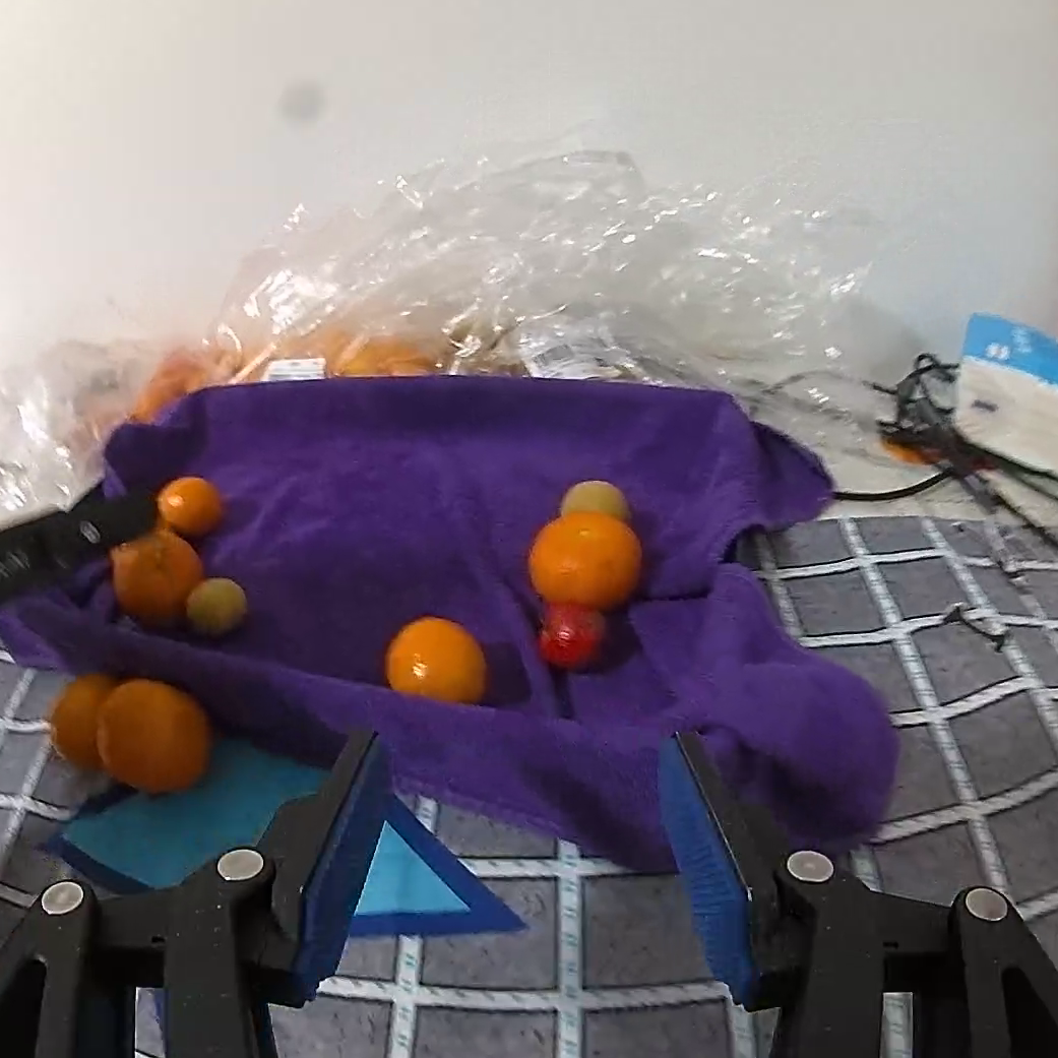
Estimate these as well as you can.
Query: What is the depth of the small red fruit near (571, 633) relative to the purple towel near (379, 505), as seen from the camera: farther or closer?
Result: closer
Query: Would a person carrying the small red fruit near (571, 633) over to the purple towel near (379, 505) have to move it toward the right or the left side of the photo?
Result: left
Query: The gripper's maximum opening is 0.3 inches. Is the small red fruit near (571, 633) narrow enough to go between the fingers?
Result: Nope
